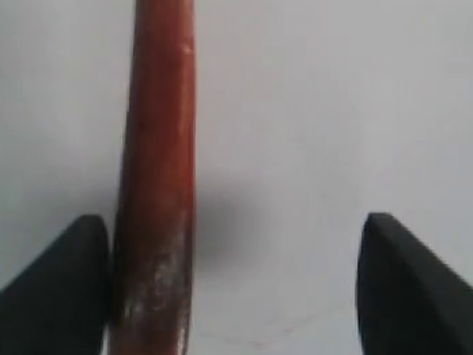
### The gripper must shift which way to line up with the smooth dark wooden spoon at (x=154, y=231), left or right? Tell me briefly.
Left, judging by the image.

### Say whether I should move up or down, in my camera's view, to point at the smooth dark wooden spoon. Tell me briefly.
Up from the camera's view.

